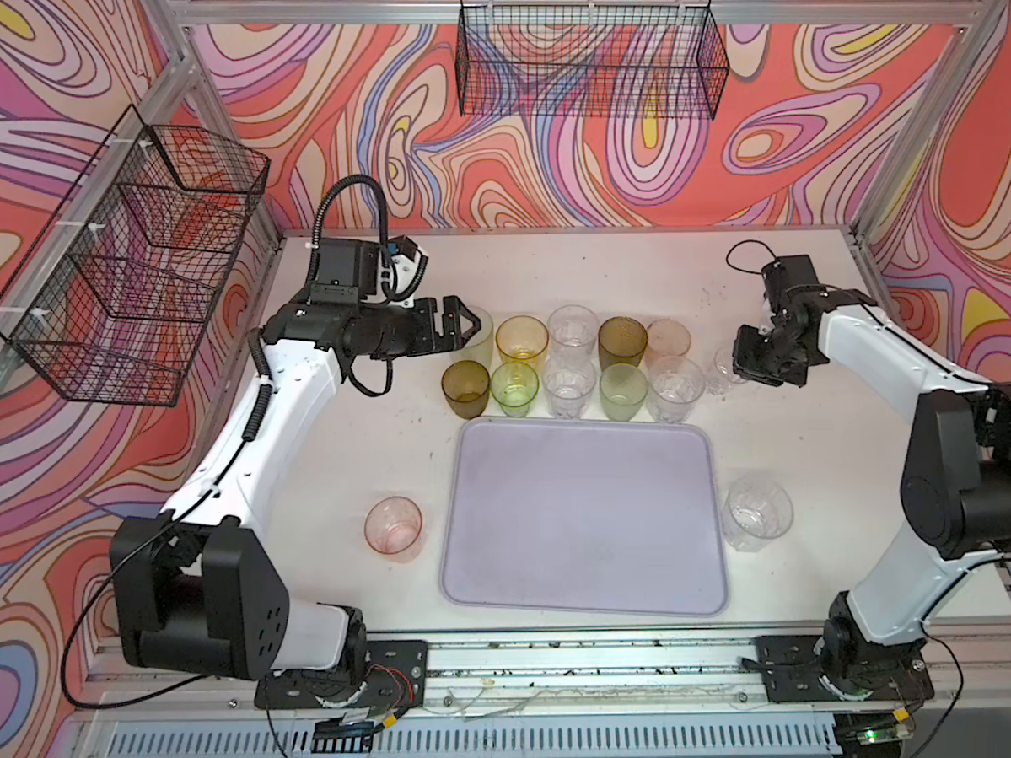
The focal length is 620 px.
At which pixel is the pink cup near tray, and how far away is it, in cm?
(394, 525), 86.3 cm
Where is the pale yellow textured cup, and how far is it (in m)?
(482, 348), 0.943 m
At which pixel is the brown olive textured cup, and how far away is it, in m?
(621, 338), 0.997 m
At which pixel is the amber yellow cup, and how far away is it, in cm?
(518, 339), 98.8 cm
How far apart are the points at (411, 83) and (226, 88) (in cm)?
30.3
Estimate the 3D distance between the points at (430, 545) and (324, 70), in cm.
75.5
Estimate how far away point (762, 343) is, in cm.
83.5
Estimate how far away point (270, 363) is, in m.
0.535
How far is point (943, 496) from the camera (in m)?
0.492
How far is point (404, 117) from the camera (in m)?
1.077
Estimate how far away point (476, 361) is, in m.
0.953
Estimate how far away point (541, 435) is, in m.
0.951
